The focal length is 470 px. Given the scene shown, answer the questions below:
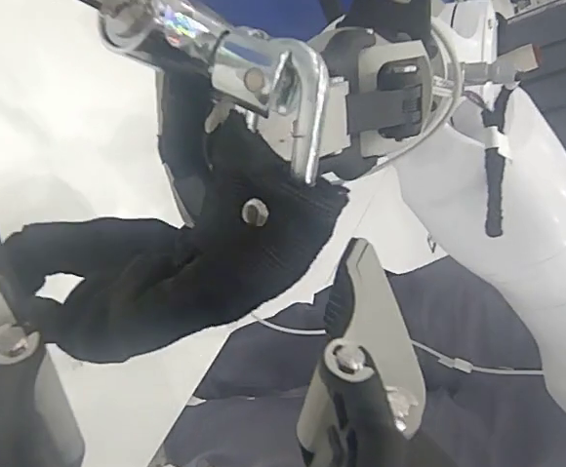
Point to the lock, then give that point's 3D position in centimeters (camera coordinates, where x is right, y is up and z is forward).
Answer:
[194,42], at (-2.0, 4.4, 10.5)

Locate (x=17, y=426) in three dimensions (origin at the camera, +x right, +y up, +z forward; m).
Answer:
(-0.041, -0.031, 0.066)

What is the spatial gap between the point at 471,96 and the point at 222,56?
0.200m

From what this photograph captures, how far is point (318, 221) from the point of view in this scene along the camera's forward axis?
117 millimetres

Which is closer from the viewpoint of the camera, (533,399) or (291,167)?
(291,167)

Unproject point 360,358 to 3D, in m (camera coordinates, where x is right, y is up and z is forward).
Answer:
(0.016, -0.026, 0.101)

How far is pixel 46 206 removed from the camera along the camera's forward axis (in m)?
0.348

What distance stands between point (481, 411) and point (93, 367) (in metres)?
0.539

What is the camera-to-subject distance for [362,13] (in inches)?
9.53

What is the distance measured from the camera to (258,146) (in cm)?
11.8

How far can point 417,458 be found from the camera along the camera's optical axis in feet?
0.281

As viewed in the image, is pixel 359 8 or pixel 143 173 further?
pixel 143 173

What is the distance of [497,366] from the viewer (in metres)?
0.681

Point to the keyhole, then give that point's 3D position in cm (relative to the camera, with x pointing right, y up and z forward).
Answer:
(116, 17), at (-3.5, 4.6, 9.5)

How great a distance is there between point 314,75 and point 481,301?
0.703 m

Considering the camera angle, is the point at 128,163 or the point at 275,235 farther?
the point at 128,163

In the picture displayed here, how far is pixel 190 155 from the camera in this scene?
13.0 cm

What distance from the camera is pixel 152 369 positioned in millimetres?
408

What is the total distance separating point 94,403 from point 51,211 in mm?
160
